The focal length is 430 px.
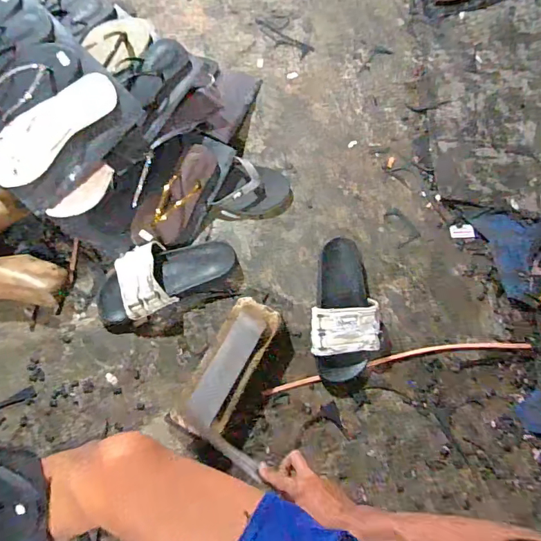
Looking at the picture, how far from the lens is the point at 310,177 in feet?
2.938

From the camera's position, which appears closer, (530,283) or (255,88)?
(530,283)

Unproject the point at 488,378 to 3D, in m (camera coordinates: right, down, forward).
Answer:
(0.377, 0.187, 0.755)

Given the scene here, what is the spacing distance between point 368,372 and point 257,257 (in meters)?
0.293

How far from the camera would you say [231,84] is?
94.2cm

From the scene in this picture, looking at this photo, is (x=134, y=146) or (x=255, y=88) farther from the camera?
(x=255, y=88)

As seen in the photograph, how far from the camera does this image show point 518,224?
2.861ft

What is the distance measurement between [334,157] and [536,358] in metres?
0.534

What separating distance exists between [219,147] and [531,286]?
0.646m

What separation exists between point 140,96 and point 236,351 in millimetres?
474

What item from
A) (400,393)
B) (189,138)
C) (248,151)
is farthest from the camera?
(248,151)

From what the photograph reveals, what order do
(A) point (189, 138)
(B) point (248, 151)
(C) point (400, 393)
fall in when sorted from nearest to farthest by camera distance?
(C) point (400, 393) → (A) point (189, 138) → (B) point (248, 151)

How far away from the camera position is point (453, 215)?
0.875 metres

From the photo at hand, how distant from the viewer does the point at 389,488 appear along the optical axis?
689 millimetres

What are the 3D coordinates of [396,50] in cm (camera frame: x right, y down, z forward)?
(30.9, -53.9, 104.8)

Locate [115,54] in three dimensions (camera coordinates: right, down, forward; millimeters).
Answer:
(-283, -396, 770)

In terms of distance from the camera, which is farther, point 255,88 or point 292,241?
point 255,88

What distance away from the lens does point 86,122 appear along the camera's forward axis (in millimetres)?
732

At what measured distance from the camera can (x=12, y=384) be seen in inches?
28.02

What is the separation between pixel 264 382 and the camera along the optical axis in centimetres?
74.1

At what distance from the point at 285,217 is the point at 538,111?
2.112 ft

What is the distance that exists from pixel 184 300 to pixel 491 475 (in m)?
0.590

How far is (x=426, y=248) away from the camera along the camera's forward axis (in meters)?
0.839
